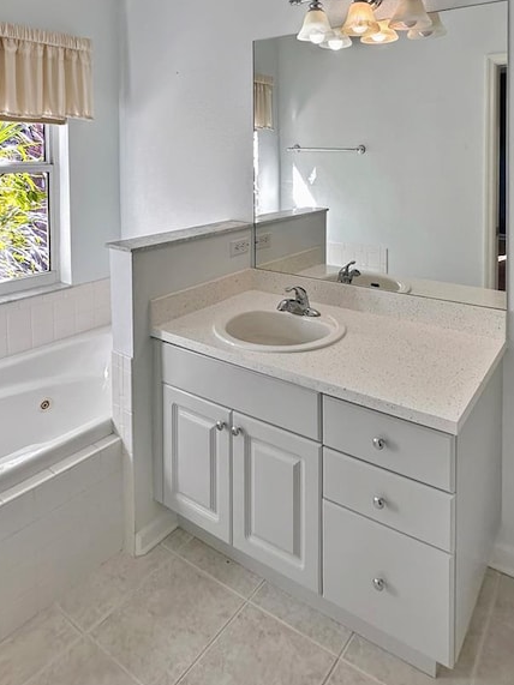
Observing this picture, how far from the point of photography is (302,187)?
221 centimetres

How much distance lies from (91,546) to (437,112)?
1.93m

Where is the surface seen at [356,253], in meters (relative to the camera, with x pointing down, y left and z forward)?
(-0.35, -0.39, 2.10)

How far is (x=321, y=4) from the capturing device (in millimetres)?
1945

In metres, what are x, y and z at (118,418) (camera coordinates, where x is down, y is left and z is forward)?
(0.27, 0.50, 2.07)

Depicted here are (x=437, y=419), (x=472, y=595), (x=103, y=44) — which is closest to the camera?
(x=437, y=419)

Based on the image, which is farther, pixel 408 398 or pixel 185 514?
pixel 185 514

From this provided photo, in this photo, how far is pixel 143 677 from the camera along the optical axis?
5.49 feet

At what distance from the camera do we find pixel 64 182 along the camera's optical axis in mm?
2773

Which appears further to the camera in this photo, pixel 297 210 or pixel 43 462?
pixel 297 210

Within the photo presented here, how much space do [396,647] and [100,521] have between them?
3.52ft

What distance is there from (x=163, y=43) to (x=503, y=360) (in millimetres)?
2096

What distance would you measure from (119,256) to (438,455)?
1.22 m

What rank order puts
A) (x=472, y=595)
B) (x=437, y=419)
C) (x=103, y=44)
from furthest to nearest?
1. (x=103, y=44)
2. (x=472, y=595)
3. (x=437, y=419)

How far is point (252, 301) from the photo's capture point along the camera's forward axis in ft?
7.40

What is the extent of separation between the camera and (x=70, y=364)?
278 centimetres

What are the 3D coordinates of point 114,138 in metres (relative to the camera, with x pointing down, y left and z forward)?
(-1.08, 0.75, 2.88)

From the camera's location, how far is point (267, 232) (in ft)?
7.79

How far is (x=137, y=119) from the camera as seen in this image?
277 centimetres

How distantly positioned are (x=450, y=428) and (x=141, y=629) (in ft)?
3.88

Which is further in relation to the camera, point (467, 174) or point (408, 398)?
point (467, 174)

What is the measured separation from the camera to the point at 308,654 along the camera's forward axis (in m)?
1.71

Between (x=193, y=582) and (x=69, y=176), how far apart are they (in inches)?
76.8
